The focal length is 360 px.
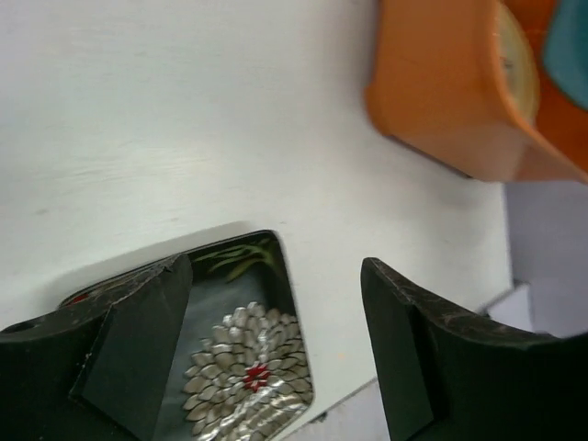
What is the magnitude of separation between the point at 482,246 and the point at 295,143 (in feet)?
1.485

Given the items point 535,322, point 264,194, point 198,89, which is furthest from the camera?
point 535,322

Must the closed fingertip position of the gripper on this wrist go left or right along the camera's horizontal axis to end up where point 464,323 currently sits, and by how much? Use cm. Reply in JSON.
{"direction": "right", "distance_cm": 4.4}

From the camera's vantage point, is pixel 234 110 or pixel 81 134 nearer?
pixel 81 134

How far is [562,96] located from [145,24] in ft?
2.114

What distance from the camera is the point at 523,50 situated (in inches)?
21.10

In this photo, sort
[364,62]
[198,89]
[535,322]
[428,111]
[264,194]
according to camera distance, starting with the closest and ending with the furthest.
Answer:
1. [198,89]
2. [264,194]
3. [428,111]
4. [364,62]
5. [535,322]

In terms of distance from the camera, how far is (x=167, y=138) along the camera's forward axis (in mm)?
306

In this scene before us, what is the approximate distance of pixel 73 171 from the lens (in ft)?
0.863

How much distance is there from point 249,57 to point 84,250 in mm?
235

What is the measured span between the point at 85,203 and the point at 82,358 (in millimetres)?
226

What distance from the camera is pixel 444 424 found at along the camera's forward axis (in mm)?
74

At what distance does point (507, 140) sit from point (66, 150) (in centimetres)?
42.9

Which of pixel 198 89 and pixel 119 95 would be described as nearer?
pixel 119 95

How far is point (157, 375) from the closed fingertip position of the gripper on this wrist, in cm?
5.9

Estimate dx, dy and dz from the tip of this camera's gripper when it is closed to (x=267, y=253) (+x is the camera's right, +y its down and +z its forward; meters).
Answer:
(-0.013, 0.011, 0.190)

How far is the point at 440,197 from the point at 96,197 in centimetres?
48.6

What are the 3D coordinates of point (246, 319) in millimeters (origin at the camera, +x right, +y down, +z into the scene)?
(-38, 90, 340)

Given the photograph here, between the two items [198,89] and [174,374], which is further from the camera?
[198,89]

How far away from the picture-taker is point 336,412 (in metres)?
0.424

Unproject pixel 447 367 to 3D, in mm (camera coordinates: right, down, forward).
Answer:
(30, 27, 68)

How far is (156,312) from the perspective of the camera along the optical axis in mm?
114

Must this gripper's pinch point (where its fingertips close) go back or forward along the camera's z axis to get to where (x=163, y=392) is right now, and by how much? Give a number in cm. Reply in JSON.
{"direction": "back", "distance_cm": 2.8}

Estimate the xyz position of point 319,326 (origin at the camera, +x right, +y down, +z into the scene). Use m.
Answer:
(0.036, 0.116, 0.407)

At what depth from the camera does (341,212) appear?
430 millimetres

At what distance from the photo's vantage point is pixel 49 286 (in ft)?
0.829

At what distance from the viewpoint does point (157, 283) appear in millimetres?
115
